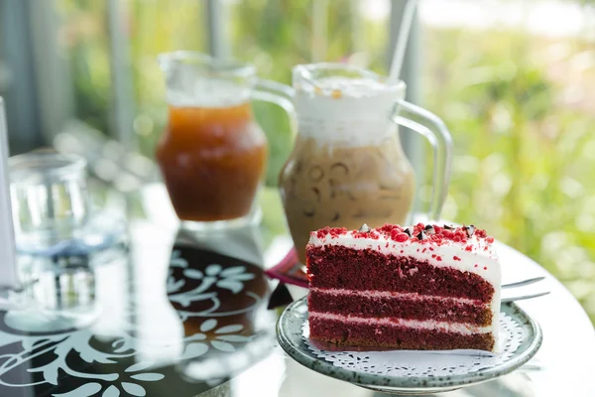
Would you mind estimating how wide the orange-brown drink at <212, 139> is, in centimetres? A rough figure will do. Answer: About 12 centimetres, judging by the image.
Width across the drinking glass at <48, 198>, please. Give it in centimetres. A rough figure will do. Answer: It's about 8 centimetres across.
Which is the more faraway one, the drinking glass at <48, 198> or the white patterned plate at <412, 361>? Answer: The drinking glass is farther.
